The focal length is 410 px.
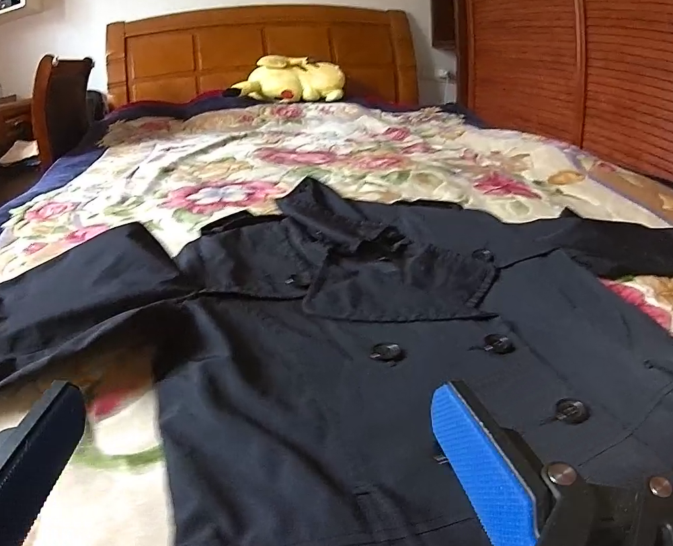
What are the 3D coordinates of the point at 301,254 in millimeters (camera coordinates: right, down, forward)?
(-33, -17, 396)

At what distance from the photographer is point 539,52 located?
1.119 m

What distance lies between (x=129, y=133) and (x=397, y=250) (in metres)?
1.175

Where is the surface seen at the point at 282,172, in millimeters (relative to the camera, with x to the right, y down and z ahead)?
(-99, -190, 768)

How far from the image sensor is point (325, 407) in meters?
0.233

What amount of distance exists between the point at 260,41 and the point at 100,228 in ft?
4.639

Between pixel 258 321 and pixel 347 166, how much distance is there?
59.6 cm

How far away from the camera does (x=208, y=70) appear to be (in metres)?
1.552

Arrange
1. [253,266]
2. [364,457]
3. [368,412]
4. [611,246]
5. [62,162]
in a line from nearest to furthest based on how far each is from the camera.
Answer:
1. [364,457]
2. [368,412]
3. [253,266]
4. [611,246]
5. [62,162]

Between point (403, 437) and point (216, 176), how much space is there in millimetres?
650

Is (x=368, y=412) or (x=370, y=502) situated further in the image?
(x=368, y=412)

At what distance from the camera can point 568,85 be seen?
1039mm

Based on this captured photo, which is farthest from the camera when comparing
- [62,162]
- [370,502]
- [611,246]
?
[62,162]

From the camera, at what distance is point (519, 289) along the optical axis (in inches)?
14.17

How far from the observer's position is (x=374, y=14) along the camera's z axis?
1.661 m

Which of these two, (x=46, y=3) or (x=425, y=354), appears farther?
(x=46, y=3)

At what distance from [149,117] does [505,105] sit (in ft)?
4.339

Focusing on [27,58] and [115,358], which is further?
[27,58]

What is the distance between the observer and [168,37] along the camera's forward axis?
57.83 inches

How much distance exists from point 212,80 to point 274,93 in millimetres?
329

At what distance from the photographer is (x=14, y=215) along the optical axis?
560 mm

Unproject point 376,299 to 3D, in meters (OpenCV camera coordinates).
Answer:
(0.033, 0.021, 0.335)

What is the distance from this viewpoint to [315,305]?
1.029ft
